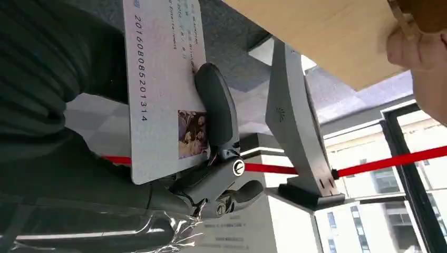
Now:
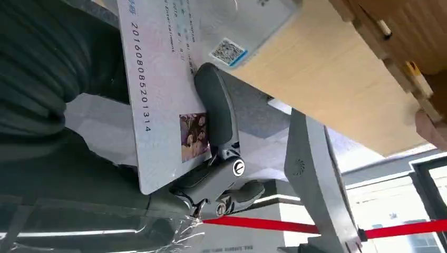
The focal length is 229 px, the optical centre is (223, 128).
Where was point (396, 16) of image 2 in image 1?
out of view
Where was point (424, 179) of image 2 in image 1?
[392, 126]
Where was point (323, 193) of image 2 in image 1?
[302, 137]
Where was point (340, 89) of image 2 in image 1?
[317, 11]
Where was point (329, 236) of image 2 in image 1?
[305, 176]
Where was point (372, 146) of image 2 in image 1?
[347, 79]
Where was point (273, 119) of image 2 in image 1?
[255, 71]
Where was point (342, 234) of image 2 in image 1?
[317, 172]
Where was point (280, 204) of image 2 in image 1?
[262, 156]
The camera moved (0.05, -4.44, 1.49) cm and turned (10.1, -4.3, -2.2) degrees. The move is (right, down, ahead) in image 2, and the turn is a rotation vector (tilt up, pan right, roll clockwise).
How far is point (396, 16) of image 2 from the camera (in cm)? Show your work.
Same point in image 1: out of view, so can't triangulate
Estimated depth ≈ 13.1 cm
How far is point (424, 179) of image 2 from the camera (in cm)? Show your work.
Same point in image 1: (392, 126)
Lens distortion: small
Without the rotation = (392, 126) rotated by (-10.1, 4.3, 2.2) degrees = (423, 175)
Disparity in y = 175 - 179 = -4 px, too small to triangulate
Estimated depth ≈ 266.5 cm
